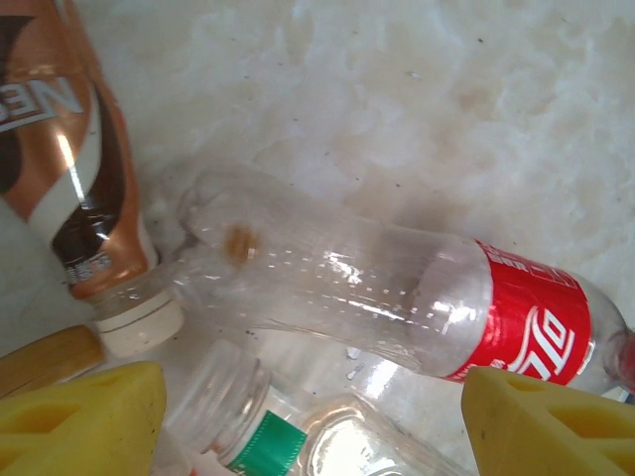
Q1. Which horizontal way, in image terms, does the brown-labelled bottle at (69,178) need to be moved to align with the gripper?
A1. Right.

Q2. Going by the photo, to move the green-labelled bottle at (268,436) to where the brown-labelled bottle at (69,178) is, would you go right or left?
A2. Left.

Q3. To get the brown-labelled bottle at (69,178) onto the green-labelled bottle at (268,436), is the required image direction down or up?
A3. Down.

